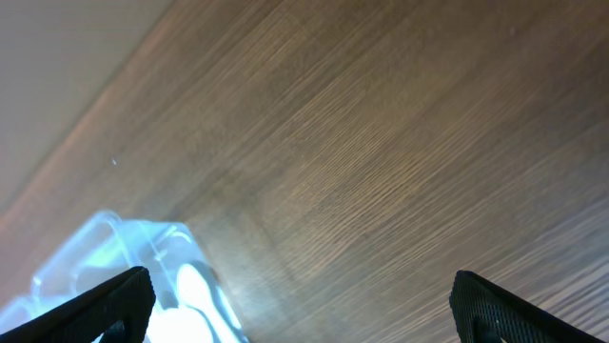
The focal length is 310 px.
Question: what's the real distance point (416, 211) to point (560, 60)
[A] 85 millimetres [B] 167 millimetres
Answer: B

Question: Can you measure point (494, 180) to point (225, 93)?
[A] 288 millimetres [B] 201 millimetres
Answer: A

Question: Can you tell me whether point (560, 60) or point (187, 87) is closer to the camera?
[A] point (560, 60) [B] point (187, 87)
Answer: A

